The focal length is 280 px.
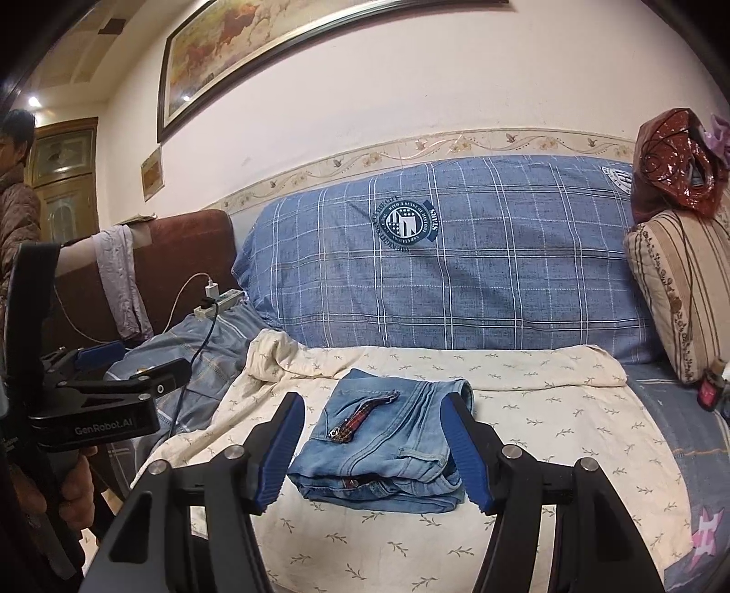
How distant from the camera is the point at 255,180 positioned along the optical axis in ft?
3.317

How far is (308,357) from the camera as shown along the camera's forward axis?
2.149 ft

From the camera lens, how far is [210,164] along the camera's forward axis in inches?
41.48

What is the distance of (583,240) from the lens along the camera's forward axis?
462 millimetres

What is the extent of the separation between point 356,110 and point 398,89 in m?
0.173

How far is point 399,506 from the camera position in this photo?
0.273 m

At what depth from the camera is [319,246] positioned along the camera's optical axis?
27.88 inches

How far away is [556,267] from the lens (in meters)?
0.497

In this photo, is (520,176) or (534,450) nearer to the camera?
(534,450)

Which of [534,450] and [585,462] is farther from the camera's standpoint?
[534,450]

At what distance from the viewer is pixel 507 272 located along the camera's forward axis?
53.9 cm

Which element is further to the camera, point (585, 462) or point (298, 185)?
point (298, 185)

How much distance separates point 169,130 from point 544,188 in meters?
1.879

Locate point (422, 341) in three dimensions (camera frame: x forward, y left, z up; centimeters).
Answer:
(61.6, -11.7, -4.4)

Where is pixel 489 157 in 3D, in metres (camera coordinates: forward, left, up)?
(0.592, -0.310, 0.426)

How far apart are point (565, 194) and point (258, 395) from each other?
81.2cm

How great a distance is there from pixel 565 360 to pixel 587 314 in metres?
0.129

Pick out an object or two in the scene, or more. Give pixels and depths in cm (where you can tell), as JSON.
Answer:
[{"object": "cream leaf-print sheet", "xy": [411, 538], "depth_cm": 23.7}, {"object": "person", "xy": [18, 205]}, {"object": "light-blue jeans", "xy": [379, 438], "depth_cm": 31.7}, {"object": "red bag", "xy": [675, 160]}, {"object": "striped cushion", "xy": [680, 292]}]
